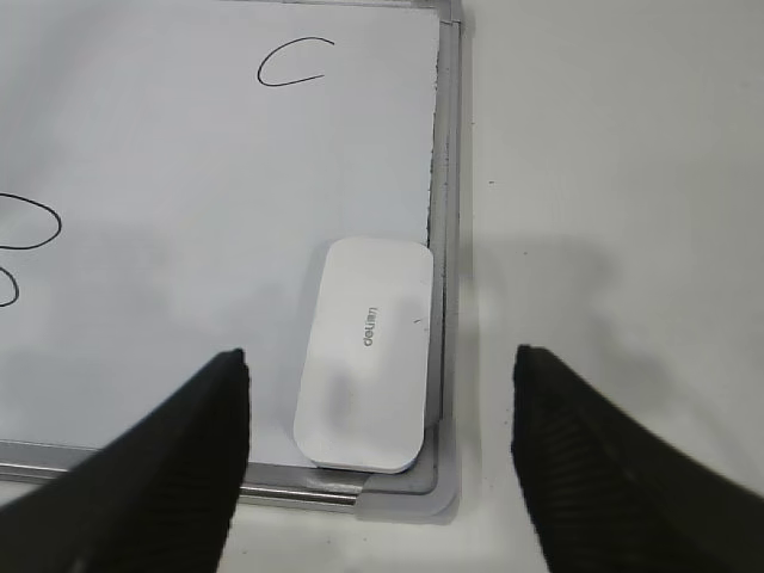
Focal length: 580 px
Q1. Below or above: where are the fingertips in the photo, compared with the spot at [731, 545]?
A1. above

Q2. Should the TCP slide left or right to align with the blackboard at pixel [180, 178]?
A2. left

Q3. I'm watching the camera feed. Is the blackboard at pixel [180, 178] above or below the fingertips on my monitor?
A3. above

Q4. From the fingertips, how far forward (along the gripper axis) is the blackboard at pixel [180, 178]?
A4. 12.0 inches

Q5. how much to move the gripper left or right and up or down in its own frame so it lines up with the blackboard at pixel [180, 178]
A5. left: 5.2 inches, down: 1.7 inches

